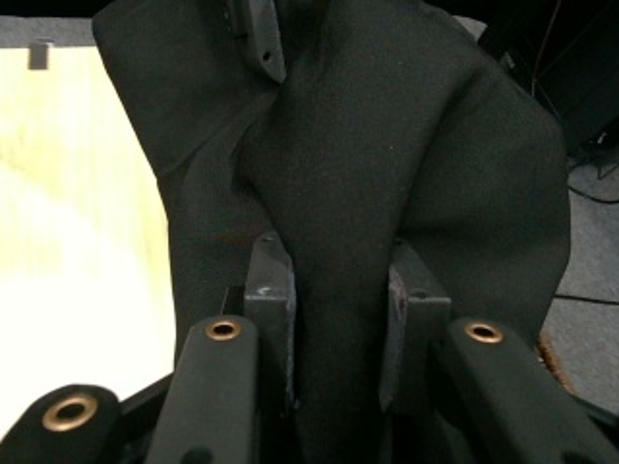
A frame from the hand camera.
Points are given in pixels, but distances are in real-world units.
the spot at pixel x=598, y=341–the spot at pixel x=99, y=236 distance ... 142.3 centimeters
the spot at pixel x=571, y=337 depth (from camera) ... 128.3 centimeters
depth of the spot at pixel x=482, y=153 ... 9.6 centimeters
